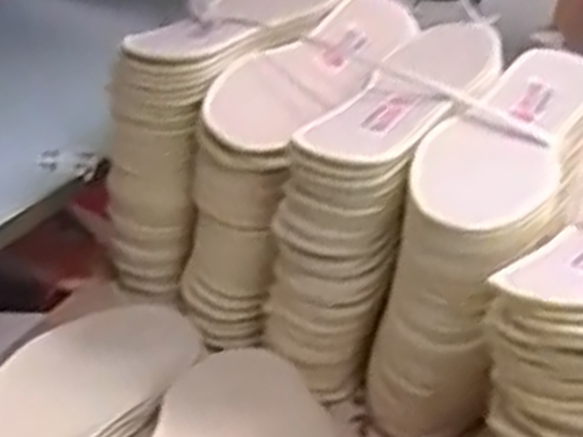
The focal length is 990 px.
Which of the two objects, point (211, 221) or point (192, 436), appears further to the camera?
point (211, 221)

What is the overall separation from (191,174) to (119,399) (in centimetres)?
14.7

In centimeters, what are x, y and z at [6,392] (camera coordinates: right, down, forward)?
(-16.1, 9.9, 55.1)

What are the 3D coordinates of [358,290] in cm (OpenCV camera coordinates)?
(3.9, 4.2, 58.5)

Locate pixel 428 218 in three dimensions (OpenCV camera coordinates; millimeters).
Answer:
(71, 0, 522)

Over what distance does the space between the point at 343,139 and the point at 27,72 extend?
1.378ft

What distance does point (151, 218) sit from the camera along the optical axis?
0.649 m

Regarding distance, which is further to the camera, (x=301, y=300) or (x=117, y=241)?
(x=117, y=241)

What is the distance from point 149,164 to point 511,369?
0.263 metres

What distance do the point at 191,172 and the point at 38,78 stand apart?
32.9 centimetres

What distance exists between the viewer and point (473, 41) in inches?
26.71

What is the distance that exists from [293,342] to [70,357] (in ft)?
0.458

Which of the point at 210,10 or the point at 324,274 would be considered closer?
the point at 324,274

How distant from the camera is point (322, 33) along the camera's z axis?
0.689m

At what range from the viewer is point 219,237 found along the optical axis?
24.74 inches

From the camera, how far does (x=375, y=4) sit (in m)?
0.735

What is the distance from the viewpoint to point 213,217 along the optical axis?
622mm

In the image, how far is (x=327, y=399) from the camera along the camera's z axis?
24.82 inches

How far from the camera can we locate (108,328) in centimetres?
60.6

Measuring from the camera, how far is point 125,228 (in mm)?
657

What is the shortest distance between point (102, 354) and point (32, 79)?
0.380 m
